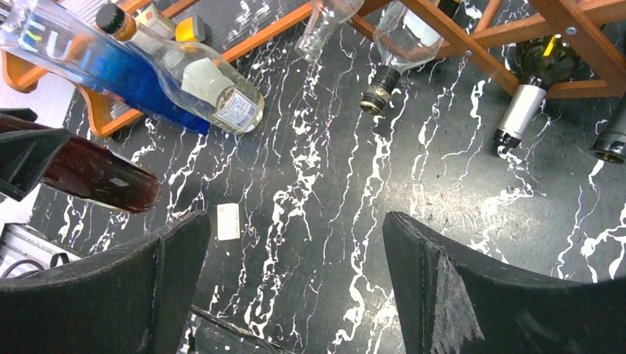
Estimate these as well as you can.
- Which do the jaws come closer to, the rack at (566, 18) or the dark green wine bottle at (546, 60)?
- the rack
